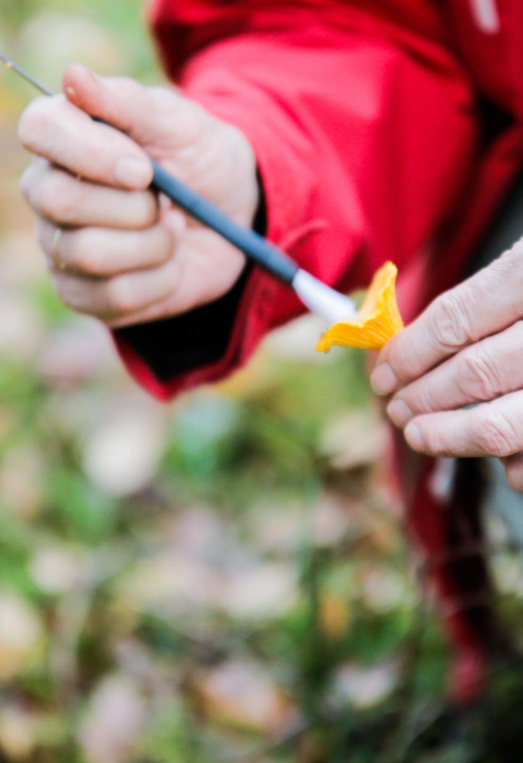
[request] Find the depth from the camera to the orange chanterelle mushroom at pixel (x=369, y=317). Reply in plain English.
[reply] It's roughly 15.6 inches from the lens.
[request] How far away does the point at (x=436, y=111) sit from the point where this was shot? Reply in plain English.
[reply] The camera is 21.7 inches from the point at (x=436, y=111).
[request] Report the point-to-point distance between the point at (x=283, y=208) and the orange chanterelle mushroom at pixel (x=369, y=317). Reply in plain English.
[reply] Roughly 4.0 inches in a straight line.
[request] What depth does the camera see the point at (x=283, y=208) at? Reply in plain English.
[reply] 18.9 inches, roughly.
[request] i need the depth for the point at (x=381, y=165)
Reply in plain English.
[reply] I'd say 21.3 inches.
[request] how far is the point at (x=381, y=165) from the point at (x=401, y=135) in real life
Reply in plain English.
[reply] 0.8 inches
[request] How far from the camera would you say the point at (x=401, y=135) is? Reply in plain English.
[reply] About 21.5 inches from the camera.
